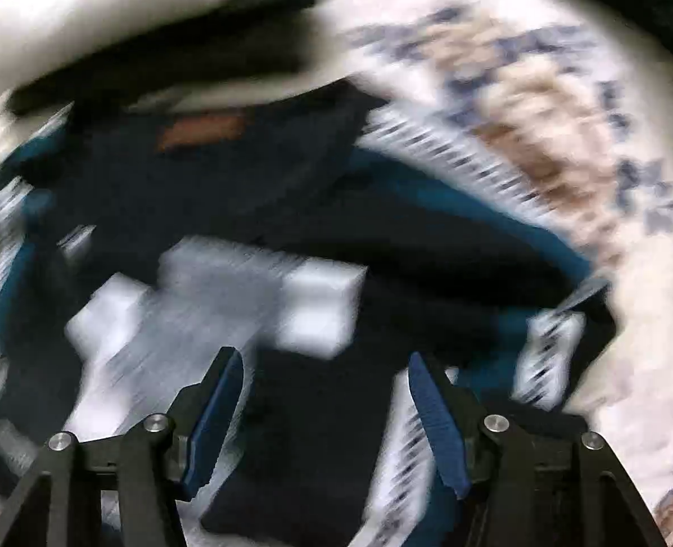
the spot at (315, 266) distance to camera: 6.4 inches
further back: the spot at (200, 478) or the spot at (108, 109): the spot at (108, 109)
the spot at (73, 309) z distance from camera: 6.5 inches
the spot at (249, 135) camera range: 7.0 inches
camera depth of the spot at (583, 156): 6.7 inches
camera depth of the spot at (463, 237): 6.1 inches
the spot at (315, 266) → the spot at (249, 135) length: 3.3 inches
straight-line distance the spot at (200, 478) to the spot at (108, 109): 9.3 inches
